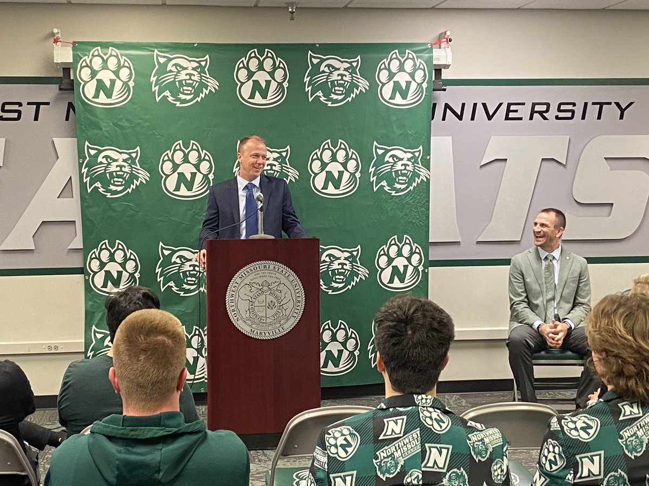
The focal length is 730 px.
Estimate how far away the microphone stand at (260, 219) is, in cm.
385.9
